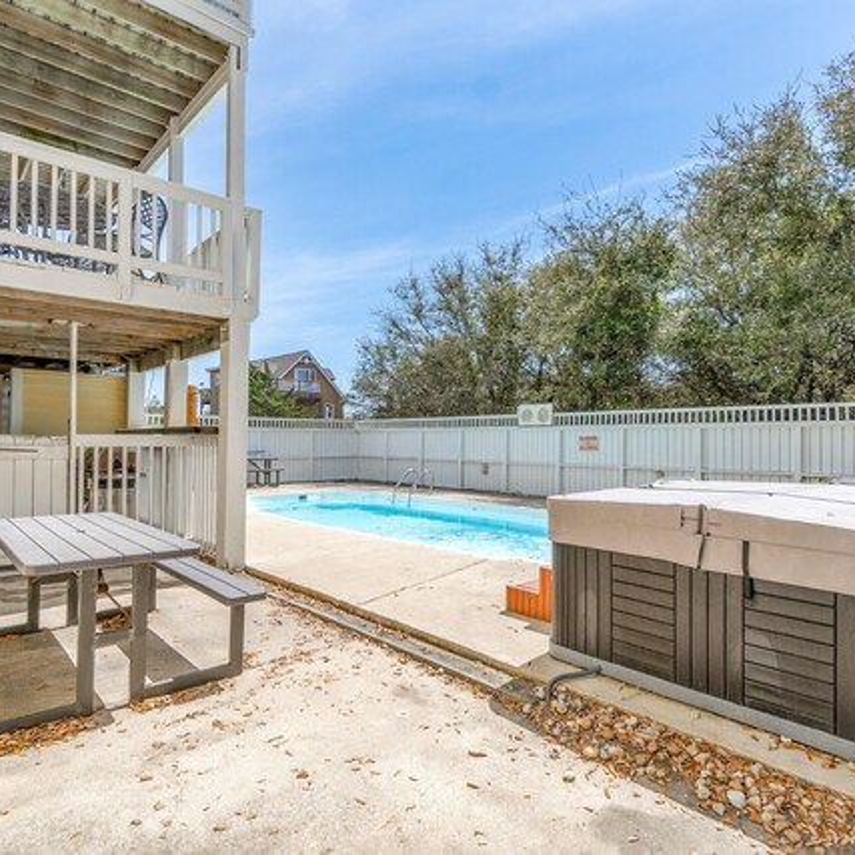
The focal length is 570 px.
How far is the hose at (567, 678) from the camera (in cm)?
292.7
